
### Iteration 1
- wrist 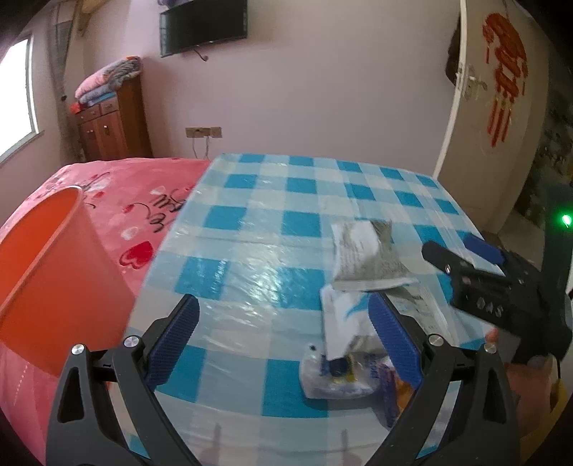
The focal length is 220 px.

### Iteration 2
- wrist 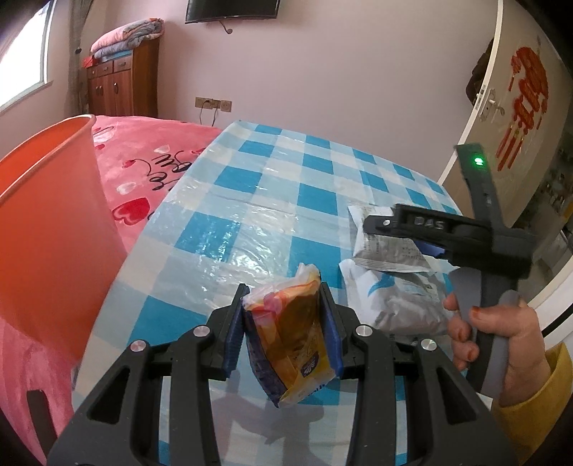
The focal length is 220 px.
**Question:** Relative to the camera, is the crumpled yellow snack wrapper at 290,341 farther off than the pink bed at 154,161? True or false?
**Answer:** false

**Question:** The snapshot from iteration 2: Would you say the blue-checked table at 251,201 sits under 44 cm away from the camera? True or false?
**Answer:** true

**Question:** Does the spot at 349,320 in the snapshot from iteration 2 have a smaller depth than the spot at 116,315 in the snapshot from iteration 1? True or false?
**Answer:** true

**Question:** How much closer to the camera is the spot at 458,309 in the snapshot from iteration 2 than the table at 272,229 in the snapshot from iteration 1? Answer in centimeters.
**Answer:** 16.5 cm

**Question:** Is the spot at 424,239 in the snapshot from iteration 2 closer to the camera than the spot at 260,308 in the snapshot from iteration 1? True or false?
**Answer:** true

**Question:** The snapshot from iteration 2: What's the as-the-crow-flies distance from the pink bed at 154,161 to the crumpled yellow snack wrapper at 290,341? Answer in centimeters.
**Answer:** 58.3 cm

